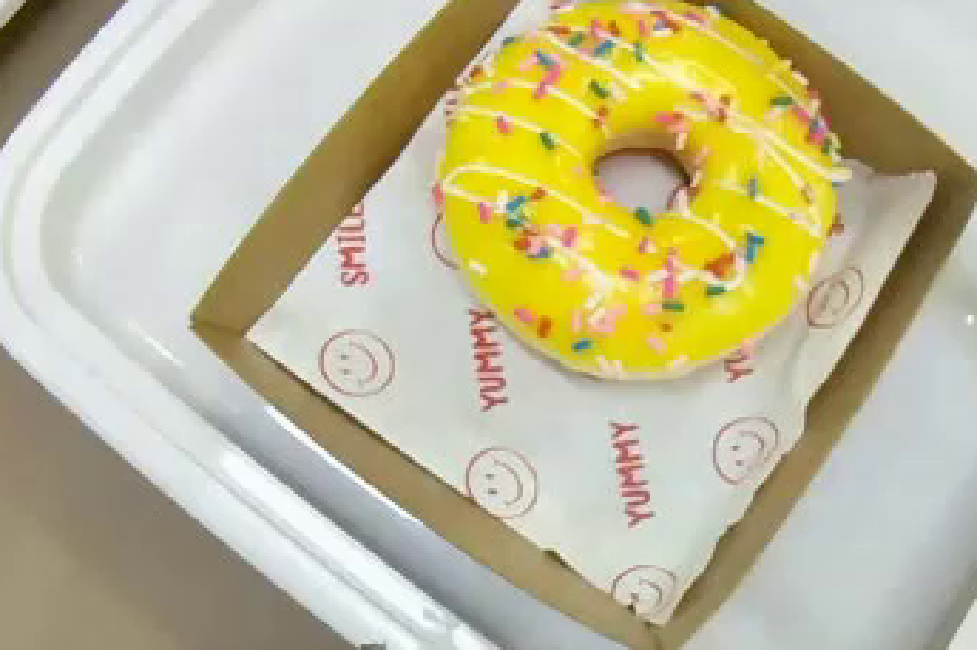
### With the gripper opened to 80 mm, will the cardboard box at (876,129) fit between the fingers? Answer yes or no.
no

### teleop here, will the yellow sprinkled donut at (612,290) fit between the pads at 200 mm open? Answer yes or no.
yes

